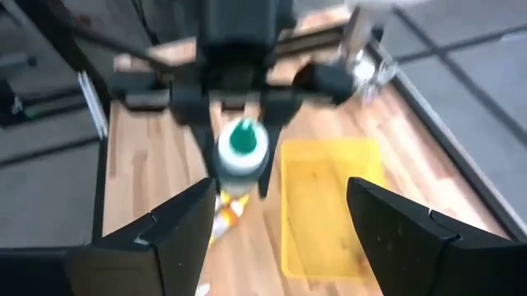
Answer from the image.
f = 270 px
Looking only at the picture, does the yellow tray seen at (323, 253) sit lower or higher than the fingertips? lower
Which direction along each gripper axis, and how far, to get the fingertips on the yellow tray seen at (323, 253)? right 9.9 centimeters; down 29.3 centimeters; forward 28.3 centimeters
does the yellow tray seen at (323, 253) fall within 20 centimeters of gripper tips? nope
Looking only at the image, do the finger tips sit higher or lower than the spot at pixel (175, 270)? higher
